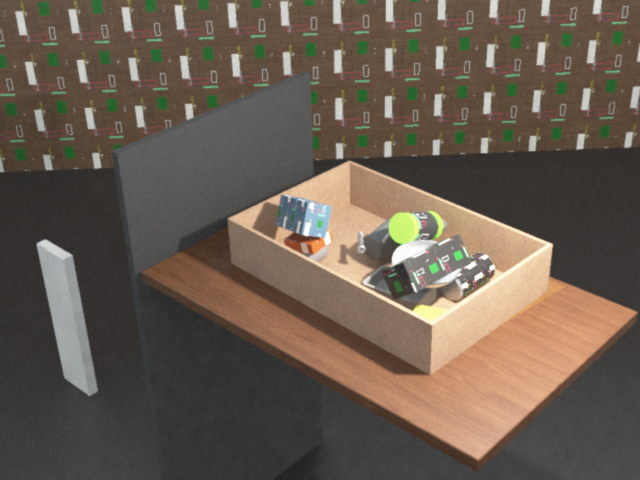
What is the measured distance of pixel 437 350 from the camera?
1866mm

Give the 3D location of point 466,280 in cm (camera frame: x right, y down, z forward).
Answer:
(31.3, 8.7, 206.2)

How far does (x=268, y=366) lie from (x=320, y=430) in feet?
1.415

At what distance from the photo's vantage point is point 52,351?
3546 millimetres

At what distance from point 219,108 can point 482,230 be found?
26.66 inches

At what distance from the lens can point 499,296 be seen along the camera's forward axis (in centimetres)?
196.8

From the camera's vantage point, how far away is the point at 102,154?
480.1cm

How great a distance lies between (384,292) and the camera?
2.067 m

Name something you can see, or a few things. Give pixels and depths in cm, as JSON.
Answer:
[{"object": "can", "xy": [470, 277], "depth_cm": 207.1}]

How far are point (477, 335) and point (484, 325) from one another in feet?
0.085

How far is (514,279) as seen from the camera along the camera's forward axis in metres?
1.989

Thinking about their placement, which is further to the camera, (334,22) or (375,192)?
(334,22)

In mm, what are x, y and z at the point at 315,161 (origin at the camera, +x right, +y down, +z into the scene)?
(-23, -394, 4838)

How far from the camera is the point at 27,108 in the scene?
183.56 inches

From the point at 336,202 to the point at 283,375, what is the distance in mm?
637

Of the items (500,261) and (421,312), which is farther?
(500,261)

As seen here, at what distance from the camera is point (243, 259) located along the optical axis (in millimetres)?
2208

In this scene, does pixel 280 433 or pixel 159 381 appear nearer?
pixel 159 381
